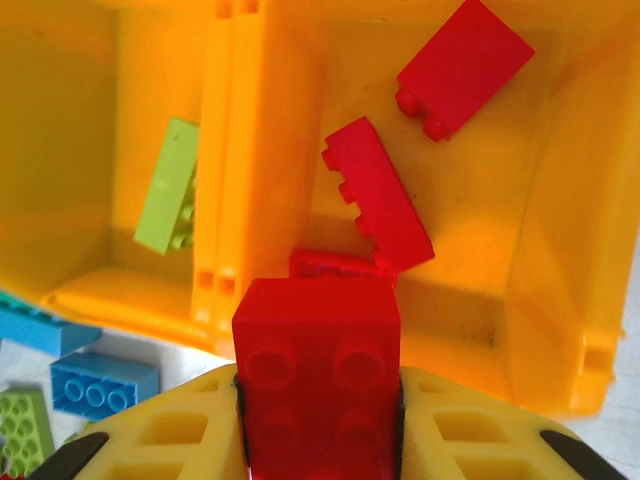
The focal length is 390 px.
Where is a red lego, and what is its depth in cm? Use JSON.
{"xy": [474, 54], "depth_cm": 14.4}
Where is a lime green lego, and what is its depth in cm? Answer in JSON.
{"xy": [165, 225], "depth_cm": 18.8}
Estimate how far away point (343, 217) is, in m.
0.194
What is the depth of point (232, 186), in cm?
13.0
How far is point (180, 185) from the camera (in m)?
0.183
